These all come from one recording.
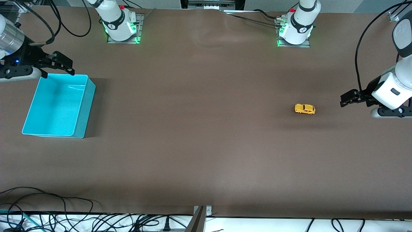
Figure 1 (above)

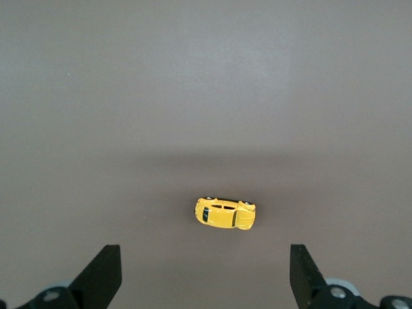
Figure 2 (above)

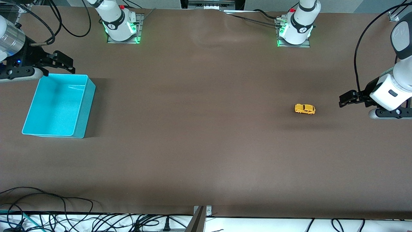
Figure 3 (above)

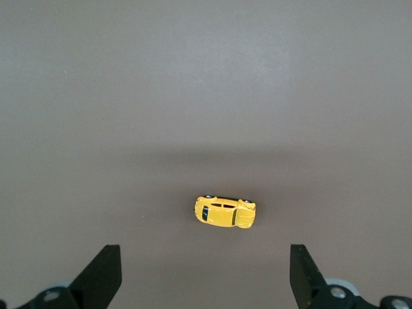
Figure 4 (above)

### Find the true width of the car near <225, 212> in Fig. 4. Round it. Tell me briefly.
5cm

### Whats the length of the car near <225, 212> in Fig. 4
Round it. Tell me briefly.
Best guess, 11cm.

